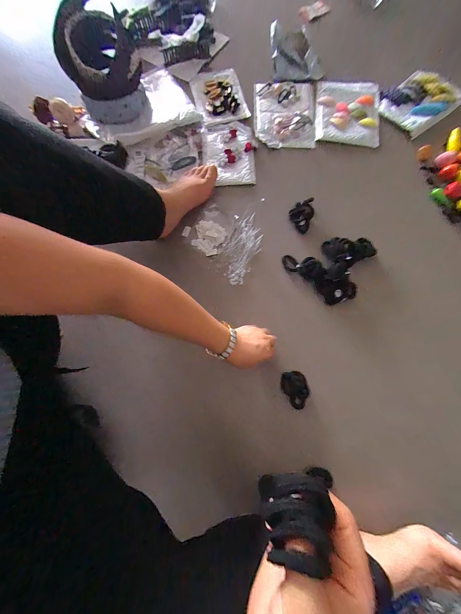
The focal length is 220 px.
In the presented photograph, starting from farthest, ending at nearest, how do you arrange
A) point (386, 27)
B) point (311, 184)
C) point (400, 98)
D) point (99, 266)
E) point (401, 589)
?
point (386, 27)
point (400, 98)
point (311, 184)
point (401, 589)
point (99, 266)

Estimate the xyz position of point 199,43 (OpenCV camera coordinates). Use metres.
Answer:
(-0.081, -0.676, 0.574)

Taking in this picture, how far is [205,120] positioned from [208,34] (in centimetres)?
25.5

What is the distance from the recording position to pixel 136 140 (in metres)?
0.534

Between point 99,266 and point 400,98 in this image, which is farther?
point 400,98

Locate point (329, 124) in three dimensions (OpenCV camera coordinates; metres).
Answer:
(0.252, -0.464, 0.570)

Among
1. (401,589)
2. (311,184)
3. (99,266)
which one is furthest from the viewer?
(311,184)

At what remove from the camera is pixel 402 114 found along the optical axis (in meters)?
0.578

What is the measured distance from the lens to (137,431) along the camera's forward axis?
413 mm

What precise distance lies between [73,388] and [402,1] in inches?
55.90

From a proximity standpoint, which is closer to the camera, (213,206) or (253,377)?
(253,377)

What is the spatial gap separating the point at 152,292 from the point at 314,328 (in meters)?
0.335

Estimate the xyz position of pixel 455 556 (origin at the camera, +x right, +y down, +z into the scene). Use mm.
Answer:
(317, 353, 316)

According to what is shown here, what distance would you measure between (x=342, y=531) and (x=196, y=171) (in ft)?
1.984

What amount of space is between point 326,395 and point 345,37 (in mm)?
1109

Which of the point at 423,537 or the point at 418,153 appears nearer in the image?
the point at 423,537

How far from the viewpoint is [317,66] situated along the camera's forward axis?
602 mm

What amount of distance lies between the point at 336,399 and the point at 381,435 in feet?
0.350

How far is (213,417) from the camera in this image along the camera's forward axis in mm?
437

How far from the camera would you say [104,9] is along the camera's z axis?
462mm

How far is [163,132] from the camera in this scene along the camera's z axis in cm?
54.2

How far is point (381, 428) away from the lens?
0.424 meters

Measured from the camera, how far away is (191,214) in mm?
498
